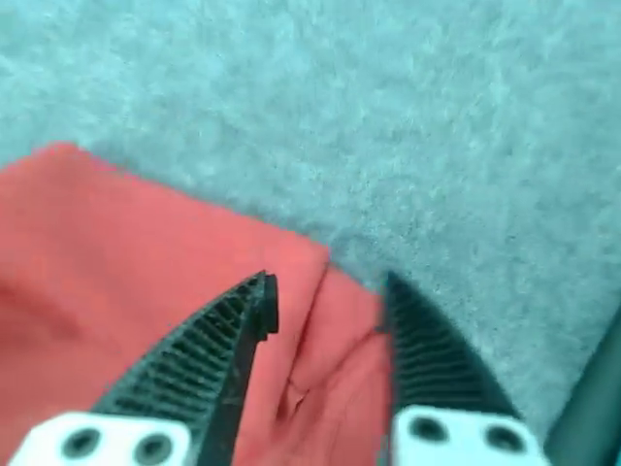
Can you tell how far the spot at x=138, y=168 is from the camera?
It's 16.6 centimeters away.
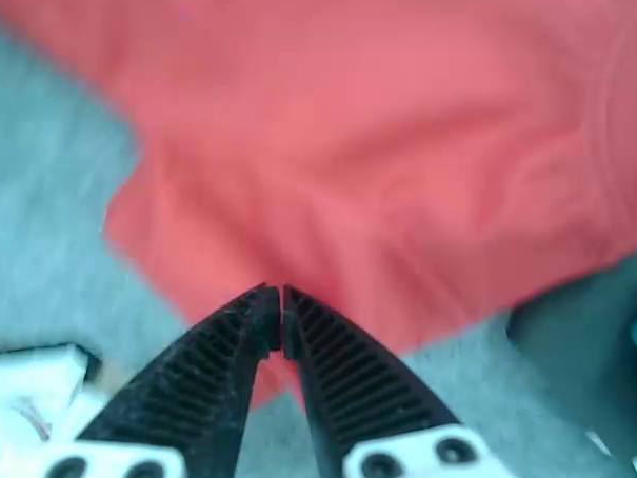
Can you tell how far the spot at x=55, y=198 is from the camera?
It's 17.6 centimeters away.
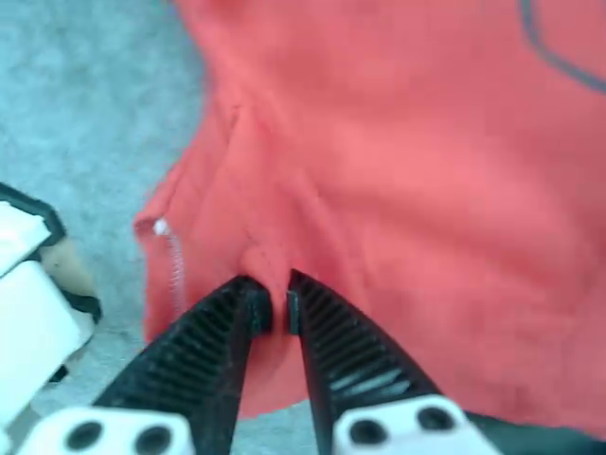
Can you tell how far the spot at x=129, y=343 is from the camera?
It's 21.2 centimeters away.
